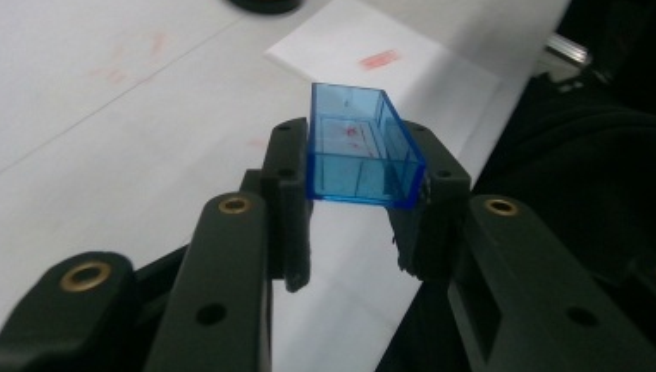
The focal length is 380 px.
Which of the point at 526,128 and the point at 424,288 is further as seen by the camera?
the point at 526,128

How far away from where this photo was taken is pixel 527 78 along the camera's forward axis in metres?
0.30

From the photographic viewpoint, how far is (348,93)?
12.5 cm

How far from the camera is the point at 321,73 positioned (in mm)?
259

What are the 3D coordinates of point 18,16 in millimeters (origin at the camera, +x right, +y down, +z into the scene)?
(-195, -107, 230)

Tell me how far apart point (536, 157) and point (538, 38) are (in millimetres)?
153

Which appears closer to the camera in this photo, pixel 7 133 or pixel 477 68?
pixel 7 133

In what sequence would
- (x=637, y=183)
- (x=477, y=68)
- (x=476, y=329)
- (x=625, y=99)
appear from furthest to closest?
(x=625, y=99) → (x=477, y=68) → (x=637, y=183) → (x=476, y=329)

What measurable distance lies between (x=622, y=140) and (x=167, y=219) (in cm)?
27.0

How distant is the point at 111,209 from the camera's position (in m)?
0.18

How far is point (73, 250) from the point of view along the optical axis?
16.7cm

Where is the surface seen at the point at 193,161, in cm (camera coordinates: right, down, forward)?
(-7.4, -1.4, 20.4)

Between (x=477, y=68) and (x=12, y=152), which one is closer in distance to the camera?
(x=12, y=152)

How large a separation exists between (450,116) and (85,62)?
0.24 metres

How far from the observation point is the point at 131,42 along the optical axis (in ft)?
0.78

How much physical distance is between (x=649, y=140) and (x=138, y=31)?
328 millimetres

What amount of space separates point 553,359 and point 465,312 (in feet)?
0.10

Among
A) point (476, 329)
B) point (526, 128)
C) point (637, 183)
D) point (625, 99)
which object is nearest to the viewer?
point (476, 329)

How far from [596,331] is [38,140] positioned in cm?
23.8

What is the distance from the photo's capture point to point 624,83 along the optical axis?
1.454 feet

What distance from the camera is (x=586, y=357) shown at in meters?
0.05

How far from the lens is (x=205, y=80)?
0.23 metres

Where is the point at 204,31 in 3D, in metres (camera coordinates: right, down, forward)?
(-0.086, -0.107, 0.257)
